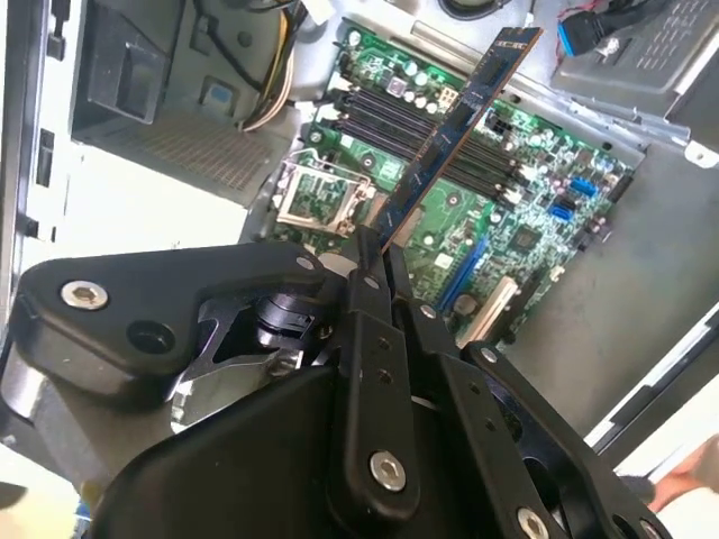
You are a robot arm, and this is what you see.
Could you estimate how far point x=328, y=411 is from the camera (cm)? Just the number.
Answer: 7.9
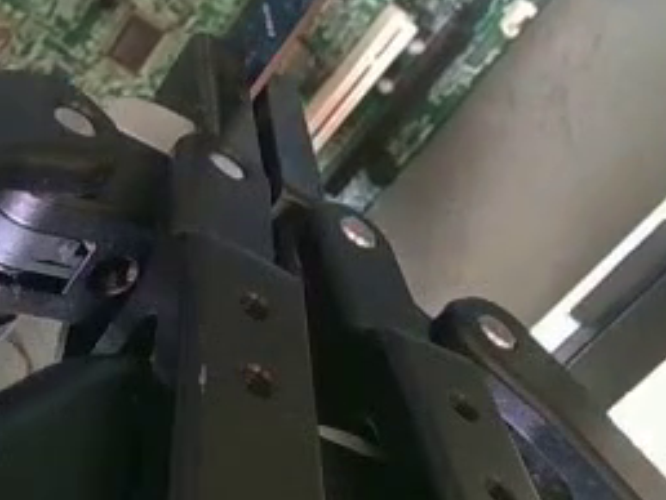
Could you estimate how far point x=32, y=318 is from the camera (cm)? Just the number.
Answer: 11.2
